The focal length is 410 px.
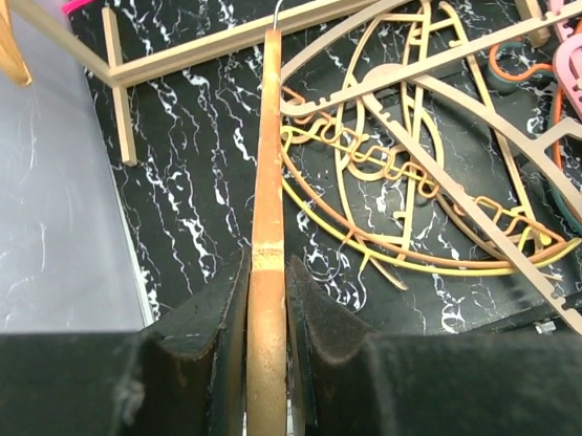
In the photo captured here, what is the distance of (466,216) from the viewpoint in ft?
1.73

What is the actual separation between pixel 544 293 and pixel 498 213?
100 millimetres

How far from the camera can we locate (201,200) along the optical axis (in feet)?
1.95

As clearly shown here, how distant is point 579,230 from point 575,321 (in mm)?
118

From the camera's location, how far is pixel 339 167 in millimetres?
550

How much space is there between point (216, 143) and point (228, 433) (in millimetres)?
556

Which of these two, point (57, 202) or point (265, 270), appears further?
point (57, 202)

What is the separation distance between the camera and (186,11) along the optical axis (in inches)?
25.41

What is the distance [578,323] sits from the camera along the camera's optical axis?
1.432ft

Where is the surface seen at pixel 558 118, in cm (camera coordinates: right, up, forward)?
(32.2, 11.9, 50.2)

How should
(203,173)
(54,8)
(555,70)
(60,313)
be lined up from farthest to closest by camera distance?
(54,8)
(203,173)
(555,70)
(60,313)

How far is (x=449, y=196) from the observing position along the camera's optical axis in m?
0.50

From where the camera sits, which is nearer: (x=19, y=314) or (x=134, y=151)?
(x=19, y=314)

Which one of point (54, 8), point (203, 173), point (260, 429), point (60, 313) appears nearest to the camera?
point (260, 429)

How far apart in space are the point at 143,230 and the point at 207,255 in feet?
0.36

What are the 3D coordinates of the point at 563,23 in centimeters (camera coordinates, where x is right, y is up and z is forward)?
(33.0, 23.6, 50.3)

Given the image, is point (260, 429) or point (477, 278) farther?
point (477, 278)

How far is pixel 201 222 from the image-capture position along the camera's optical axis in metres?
0.59

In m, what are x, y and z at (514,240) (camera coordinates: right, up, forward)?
(0.269, -0.027, 0.505)

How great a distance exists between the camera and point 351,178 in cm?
56.2

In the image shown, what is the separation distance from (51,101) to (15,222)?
22.1cm

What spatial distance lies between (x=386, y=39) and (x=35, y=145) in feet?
1.62

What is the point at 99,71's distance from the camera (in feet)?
1.90
